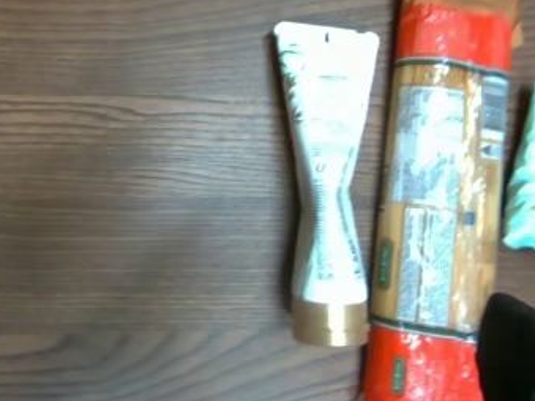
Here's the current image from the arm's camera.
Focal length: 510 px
Question: How wide is the gold cap at pixel x=330, y=324, so I know how far to open the claw (millimetres)?
Answer: The gold cap at pixel x=330, y=324: about 23 mm.

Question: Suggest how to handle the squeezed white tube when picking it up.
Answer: Grip gently, without squeezing it.

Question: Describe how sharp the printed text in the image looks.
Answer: Blurry and hard to read.

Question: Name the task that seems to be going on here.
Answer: Picking up items from a table.

Question: Can you estimate how long the gold cap at pixel x=330, y=324 is (millimetres)?
Answer: About 43 mm.

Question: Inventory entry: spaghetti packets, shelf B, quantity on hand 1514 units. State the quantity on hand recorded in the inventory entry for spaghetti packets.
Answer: The recorded quantity on hand is 1514 units.

